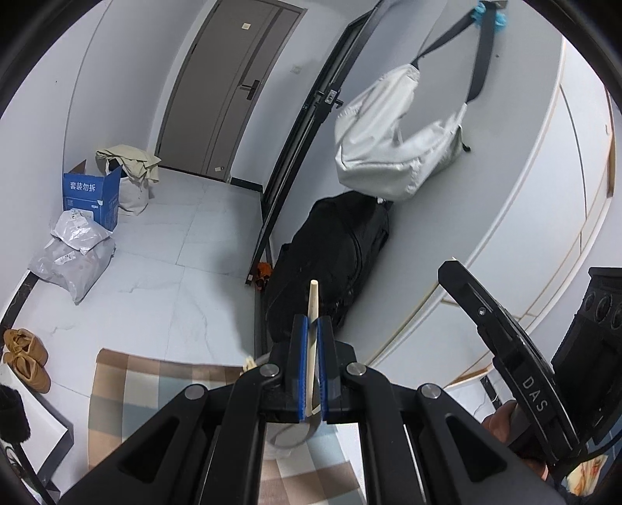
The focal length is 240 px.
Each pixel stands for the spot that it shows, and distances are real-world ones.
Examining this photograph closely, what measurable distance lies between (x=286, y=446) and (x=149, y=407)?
0.762ft

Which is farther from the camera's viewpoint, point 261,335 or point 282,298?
point 261,335

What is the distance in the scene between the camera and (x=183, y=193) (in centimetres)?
172.9

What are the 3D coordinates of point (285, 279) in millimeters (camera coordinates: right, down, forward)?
(-70, 41, 668)

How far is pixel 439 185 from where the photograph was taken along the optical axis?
431 mm

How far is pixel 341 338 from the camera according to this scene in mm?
640

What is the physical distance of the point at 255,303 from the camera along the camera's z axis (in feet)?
3.847

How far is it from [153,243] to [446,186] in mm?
1376

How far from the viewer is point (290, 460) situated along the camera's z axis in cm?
30.2

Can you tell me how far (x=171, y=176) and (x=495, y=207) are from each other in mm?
2366

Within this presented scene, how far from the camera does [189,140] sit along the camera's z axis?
75.68 inches

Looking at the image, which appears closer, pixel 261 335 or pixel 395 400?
pixel 395 400

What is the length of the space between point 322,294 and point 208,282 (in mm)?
803

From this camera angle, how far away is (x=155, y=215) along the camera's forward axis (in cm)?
134.6

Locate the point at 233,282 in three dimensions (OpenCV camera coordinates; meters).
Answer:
(-0.407, 0.092, 1.220)

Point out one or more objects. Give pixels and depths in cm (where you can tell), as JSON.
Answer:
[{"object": "cardboard box", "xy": [91, 194]}, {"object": "hanging bag", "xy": [397, 155], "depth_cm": 34.2}, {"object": "checked cloth", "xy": [156, 392], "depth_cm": 29.8}, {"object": "backpack", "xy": [334, 264], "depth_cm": 50.7}, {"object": "shoes", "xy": [25, 357]}, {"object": "door", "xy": [229, 89], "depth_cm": 171.5}]

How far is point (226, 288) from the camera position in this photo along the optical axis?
1.159 metres

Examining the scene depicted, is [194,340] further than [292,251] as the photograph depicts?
Yes
